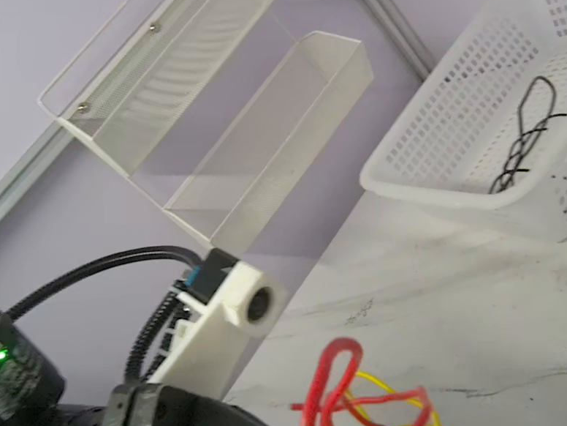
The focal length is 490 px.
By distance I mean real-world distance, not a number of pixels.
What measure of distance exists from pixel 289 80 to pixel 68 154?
0.330 m

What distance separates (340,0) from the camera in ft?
2.709

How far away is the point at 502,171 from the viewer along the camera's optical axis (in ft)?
1.848

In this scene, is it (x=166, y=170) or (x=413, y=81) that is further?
(x=413, y=81)

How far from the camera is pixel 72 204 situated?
676 millimetres

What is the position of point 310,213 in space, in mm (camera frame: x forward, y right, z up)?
(818, 47, -1)

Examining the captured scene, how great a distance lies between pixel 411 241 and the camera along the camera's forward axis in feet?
2.057

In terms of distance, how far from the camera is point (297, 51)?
76.1 cm

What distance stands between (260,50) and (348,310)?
0.390 meters

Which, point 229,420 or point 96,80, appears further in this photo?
point 96,80

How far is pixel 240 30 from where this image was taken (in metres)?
0.623

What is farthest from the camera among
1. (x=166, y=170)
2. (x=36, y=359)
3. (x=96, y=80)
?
(x=166, y=170)

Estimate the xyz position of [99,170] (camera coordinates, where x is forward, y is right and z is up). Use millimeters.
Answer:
(686, -250, 53)

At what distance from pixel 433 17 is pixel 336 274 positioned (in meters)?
0.428

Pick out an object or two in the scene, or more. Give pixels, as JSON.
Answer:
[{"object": "red cable", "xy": [316, 402]}]

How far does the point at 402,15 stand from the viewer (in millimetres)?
845

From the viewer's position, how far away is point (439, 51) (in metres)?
0.855

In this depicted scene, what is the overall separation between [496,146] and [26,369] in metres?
0.548
